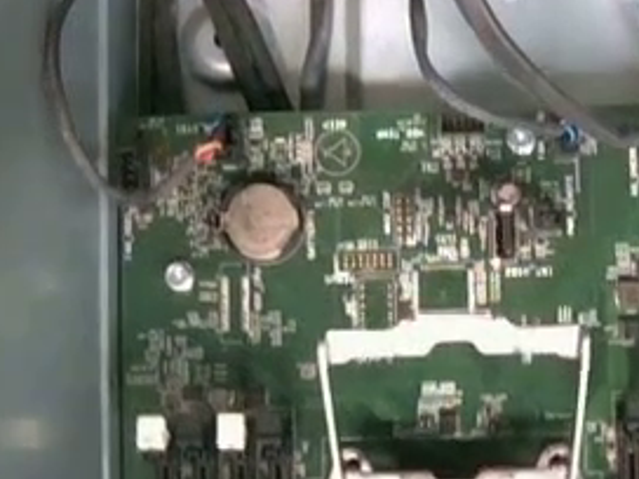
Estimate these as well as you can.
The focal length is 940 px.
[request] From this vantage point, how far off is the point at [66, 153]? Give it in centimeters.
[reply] 23.6 centimetres
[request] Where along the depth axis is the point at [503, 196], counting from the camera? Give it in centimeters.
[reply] 24.0 centimetres
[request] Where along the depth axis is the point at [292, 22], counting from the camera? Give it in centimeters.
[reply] 27.8 centimetres
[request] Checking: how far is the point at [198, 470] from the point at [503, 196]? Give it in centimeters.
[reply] 10.9 centimetres
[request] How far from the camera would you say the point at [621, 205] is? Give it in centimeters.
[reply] 24.7 centimetres
